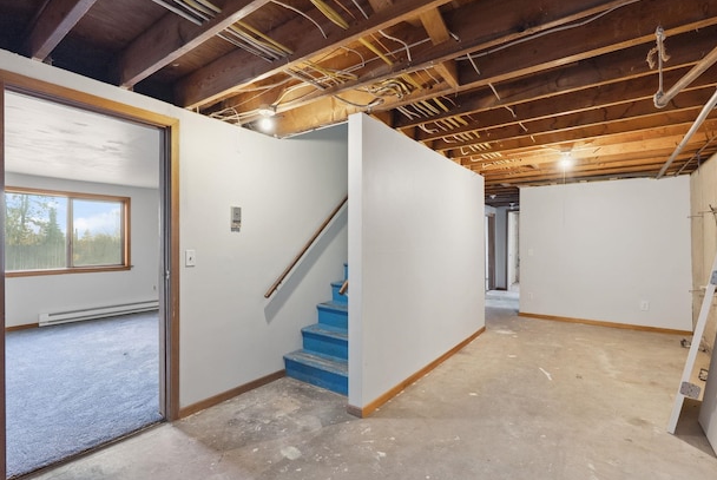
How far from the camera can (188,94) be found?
2532mm

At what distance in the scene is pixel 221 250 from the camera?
8.94ft

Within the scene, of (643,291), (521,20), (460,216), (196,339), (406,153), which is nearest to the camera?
(521,20)

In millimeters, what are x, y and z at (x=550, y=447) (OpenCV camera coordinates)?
(1175, 1274, 2127)

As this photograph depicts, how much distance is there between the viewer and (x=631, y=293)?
5.11 meters

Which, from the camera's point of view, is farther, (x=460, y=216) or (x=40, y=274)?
(x=40, y=274)

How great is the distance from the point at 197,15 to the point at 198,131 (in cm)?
110

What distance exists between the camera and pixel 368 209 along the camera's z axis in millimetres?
2585

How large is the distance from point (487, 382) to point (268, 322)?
6.69ft

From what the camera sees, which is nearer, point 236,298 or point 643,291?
point 236,298

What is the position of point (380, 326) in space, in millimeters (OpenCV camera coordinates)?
(168, 665, 2687)

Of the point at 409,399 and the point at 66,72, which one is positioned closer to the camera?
the point at 66,72

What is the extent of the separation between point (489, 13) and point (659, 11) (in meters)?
0.77

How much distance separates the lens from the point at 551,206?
573 cm

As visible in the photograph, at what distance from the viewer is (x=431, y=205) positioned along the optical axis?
3452 millimetres

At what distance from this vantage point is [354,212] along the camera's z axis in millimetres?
2536

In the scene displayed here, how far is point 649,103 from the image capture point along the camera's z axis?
9.13 feet

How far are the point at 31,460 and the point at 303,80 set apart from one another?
273cm

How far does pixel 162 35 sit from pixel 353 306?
200 cm

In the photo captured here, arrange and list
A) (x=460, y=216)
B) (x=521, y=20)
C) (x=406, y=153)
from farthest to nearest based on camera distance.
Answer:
(x=460, y=216)
(x=406, y=153)
(x=521, y=20)

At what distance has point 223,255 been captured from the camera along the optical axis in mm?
2747

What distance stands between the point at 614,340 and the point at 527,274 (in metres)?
1.62

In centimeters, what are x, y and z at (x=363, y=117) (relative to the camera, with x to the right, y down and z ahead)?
(4, -88, 251)
